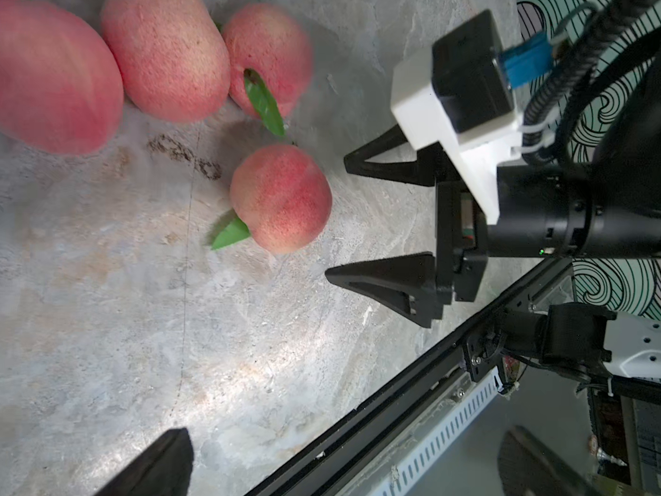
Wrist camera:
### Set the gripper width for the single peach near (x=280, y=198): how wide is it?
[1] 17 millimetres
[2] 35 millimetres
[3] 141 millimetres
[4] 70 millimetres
[4]

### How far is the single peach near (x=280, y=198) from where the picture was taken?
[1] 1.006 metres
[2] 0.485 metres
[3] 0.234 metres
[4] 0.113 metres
[3]

